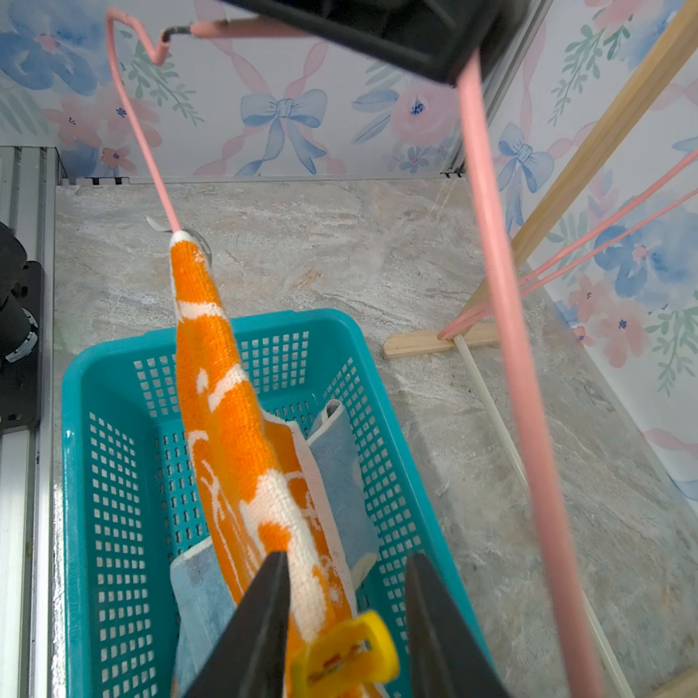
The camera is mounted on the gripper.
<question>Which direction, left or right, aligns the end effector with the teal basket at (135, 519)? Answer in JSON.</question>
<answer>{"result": "left"}</answer>
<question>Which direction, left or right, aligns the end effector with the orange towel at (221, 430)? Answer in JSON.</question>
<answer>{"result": "left"}</answer>
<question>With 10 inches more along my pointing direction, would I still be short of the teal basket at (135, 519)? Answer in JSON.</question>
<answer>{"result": false}</answer>
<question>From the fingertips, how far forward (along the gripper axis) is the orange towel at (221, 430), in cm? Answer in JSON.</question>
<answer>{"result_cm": 5.9}</answer>
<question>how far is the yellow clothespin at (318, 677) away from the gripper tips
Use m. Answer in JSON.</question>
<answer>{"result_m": 0.021}</answer>
